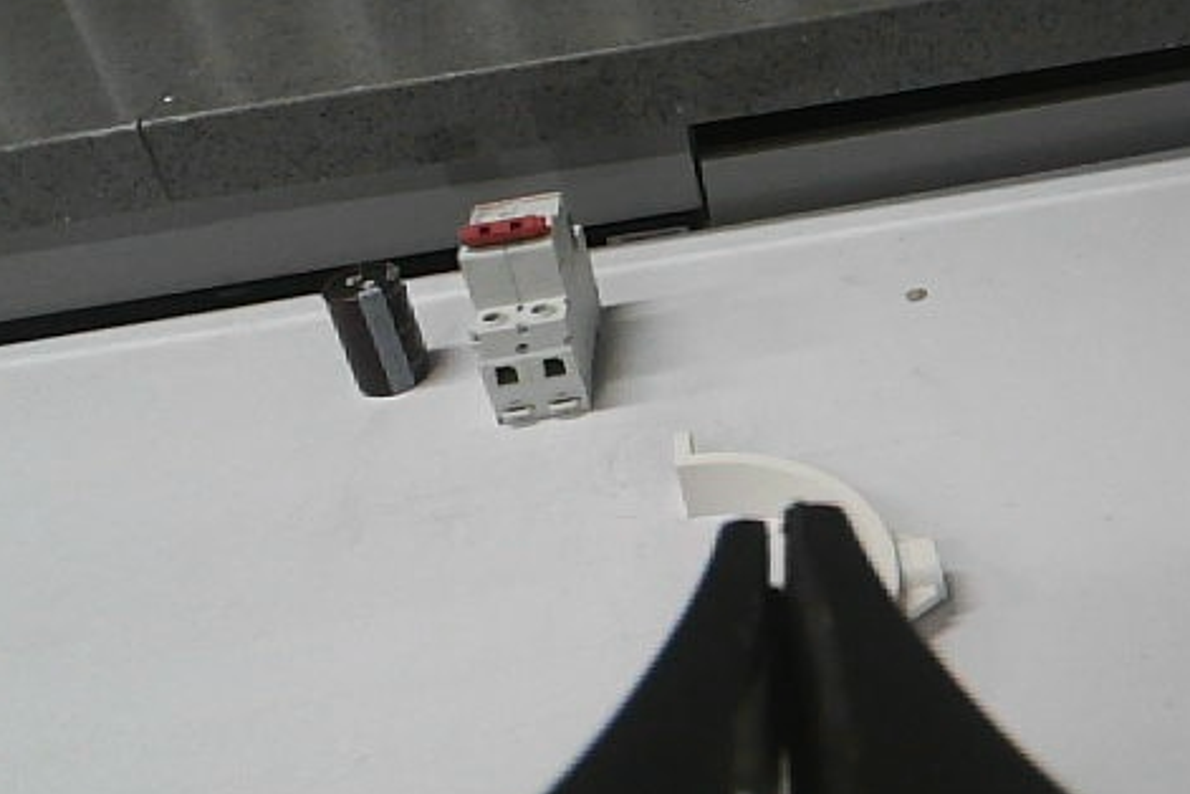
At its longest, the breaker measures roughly 8.3 cm.
